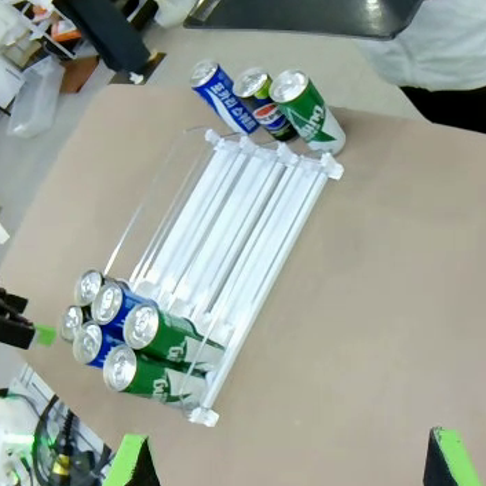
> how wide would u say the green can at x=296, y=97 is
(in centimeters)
approximately 4.9 cm
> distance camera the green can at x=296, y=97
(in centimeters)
approximately 56.7 cm
